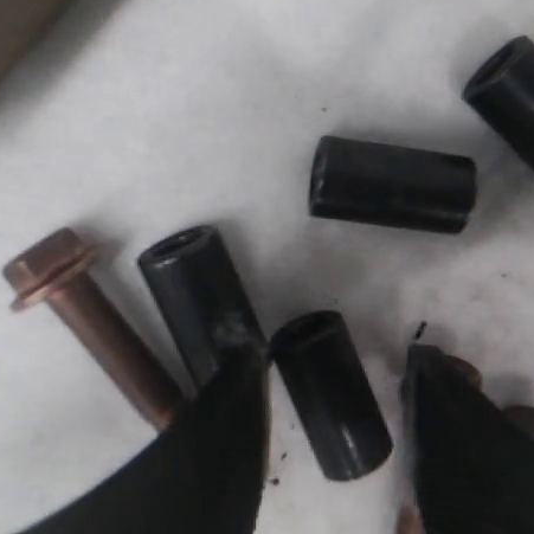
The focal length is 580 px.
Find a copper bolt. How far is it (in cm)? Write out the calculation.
Position in the image: (50, 274)
Edge pixels: (22, 253), (169, 375)
Apparent size = sqrt((169 - 22)^2 + (375 - 253)^2) = 191 px
Actual size ≈ 3.9 cm
Depth = focal length * actual size / apparent size = 580 * 3.9 / 191 = 11.8 cm
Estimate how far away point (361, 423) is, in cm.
12.5
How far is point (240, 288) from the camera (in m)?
0.125
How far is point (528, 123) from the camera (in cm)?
11.7
